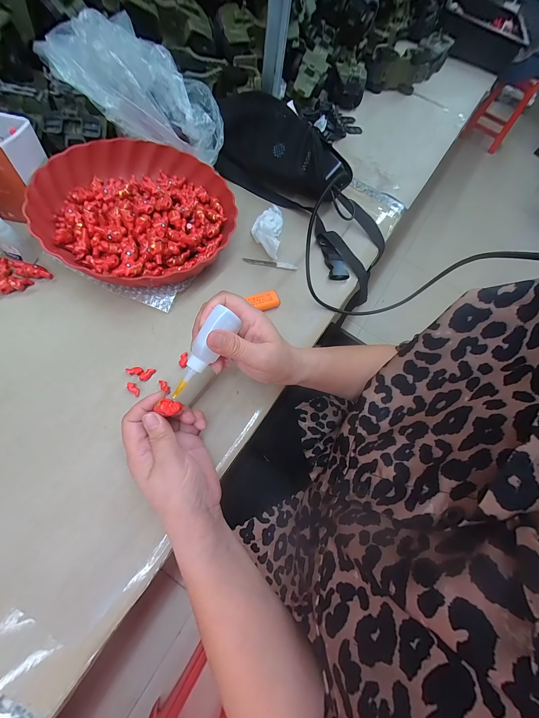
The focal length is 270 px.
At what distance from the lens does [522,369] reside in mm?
190

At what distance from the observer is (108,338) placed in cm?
32.3

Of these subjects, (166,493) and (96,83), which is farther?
(96,83)

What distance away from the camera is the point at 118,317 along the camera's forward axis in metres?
0.334

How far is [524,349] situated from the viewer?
0.654 feet

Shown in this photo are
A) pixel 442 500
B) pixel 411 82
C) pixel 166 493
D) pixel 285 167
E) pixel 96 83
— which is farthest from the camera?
pixel 411 82

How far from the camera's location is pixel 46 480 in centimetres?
24.8

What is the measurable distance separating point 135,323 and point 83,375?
0.082 metres

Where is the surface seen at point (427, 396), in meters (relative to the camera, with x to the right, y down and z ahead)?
(0.138, 0.032, 0.236)

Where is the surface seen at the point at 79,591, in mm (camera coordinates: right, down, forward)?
(-158, 194, 224)

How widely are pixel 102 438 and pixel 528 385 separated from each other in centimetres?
36.0

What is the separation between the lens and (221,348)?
23.0 centimetres

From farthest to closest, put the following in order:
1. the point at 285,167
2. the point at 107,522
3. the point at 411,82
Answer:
the point at 411,82, the point at 285,167, the point at 107,522

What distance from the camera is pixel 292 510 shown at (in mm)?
374

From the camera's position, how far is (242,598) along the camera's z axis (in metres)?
0.220

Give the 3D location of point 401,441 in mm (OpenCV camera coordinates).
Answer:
(110, 68, 223)

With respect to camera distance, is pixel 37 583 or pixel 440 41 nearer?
pixel 37 583

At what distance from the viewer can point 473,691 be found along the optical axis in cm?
12.5

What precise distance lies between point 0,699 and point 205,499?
0.191 meters

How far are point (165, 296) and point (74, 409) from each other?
0.533 ft

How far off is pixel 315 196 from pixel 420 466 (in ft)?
1.477

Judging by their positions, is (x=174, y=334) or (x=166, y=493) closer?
(x=166, y=493)

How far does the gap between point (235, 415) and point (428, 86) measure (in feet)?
4.040
